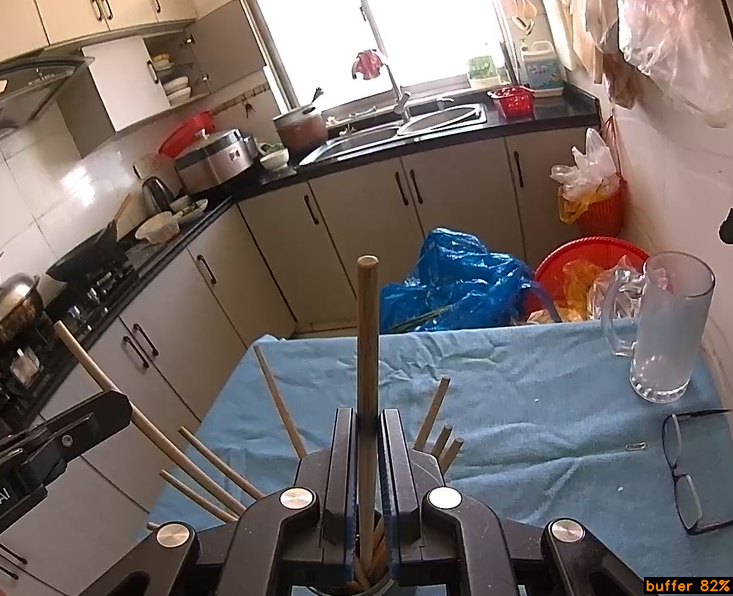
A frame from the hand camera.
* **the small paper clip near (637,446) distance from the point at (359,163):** 1.25 m.
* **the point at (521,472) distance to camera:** 0.35 m.
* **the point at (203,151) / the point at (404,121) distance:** 0.84 m.
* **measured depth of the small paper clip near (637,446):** 0.32 m.
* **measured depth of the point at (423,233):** 1.46 m.
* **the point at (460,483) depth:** 0.36 m.
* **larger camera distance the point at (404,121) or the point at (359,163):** The point at (404,121).
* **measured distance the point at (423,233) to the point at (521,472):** 1.19 m.
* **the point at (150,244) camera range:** 1.36 m.
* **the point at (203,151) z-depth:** 1.42 m.
